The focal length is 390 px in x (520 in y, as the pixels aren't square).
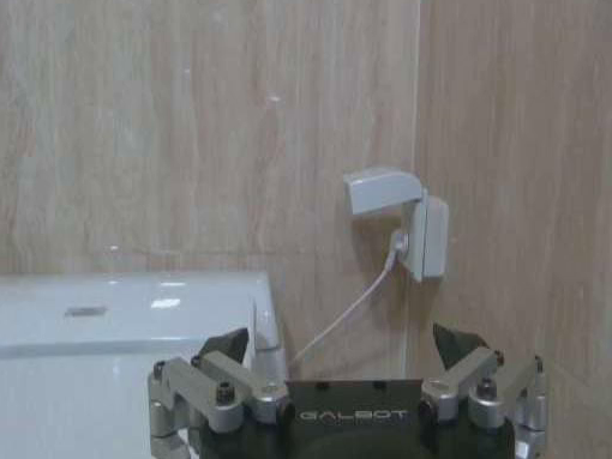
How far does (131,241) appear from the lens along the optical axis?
2.238ft

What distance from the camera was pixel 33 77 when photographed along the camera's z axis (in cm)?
61.7

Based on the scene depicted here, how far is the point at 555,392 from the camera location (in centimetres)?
37.1

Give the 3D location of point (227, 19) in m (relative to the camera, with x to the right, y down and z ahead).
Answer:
(-0.125, -0.255, 0.632)

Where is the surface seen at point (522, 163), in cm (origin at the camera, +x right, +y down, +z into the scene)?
(24.5, -5.6, 42.5)

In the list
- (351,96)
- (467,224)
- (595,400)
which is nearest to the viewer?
(595,400)

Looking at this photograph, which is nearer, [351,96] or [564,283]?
[564,283]

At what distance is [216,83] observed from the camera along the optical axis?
0.636 metres

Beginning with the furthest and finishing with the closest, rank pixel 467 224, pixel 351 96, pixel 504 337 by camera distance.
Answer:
pixel 351 96 → pixel 467 224 → pixel 504 337

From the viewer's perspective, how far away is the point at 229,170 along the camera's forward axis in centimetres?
67.4

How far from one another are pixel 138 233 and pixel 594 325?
25.46 inches

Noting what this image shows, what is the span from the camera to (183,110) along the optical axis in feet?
2.099

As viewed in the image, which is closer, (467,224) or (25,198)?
(467,224)

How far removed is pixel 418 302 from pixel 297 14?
0.416 meters

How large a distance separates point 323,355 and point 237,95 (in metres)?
0.361

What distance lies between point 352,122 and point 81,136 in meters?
0.446

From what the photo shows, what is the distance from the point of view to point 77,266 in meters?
0.679

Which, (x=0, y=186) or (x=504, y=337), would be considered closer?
(x=504, y=337)

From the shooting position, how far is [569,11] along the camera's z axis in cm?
35.7

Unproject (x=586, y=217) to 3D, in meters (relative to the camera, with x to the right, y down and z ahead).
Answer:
(0.253, -0.008, 0.336)

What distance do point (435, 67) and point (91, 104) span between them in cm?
56.4

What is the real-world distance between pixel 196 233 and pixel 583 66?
0.576 metres

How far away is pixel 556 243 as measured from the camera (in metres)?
0.373
